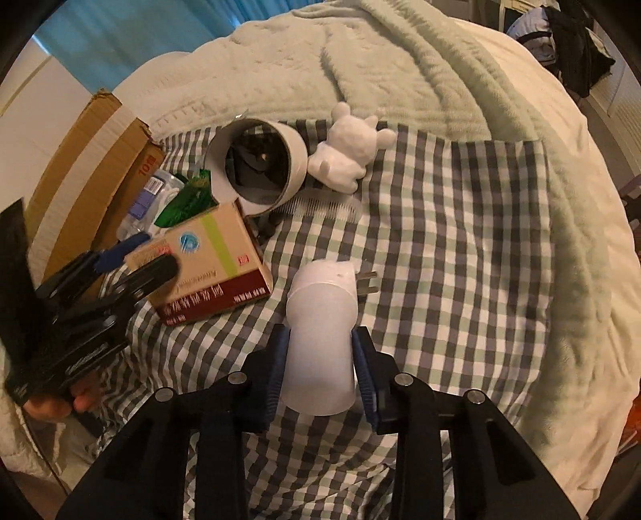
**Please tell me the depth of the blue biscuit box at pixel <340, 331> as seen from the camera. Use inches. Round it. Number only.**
Not in the image.

**From the camera, how far is the surface at <303, 128> in inches? Round it. Number only.**
8

**Where in the image can you see a white cylinder tub?**
<256, 164>

**Please tell me whether the surface at <380, 157> or the surface at <224, 235> is farther from the camera.**
surface at <380, 157>

